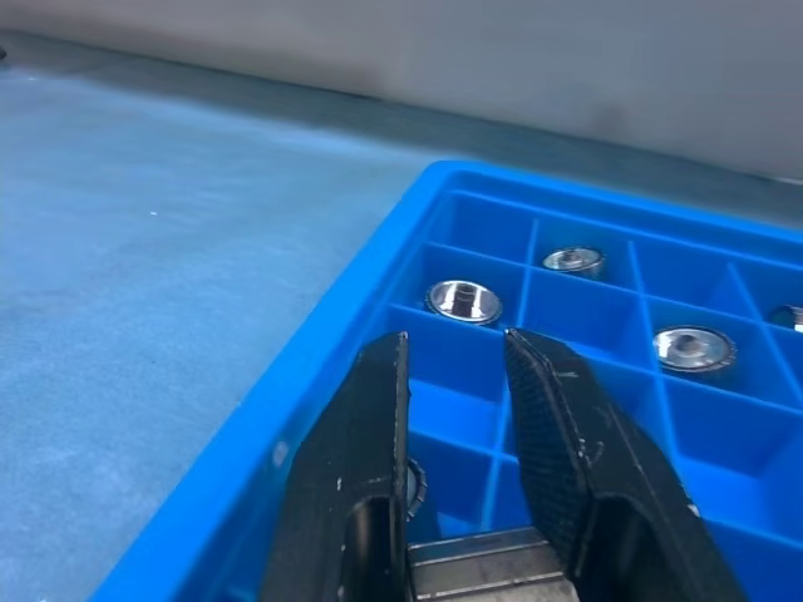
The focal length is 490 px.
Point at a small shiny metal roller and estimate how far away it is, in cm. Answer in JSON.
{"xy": [458, 300], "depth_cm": 21.4}
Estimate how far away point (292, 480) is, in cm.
6.3
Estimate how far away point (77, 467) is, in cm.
16.5
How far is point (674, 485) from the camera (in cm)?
6.1
